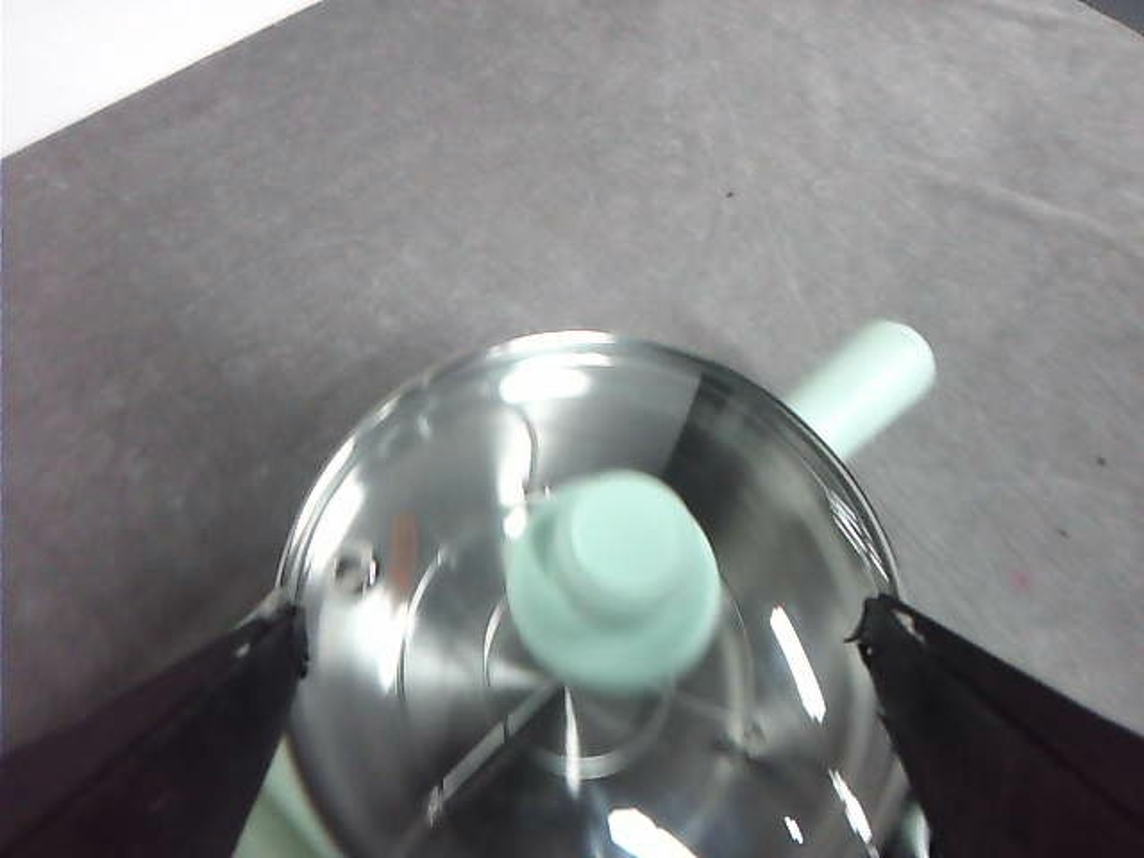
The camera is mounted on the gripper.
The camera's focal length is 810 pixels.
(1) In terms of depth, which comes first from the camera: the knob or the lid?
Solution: The knob.
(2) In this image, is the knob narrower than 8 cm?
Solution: Yes.
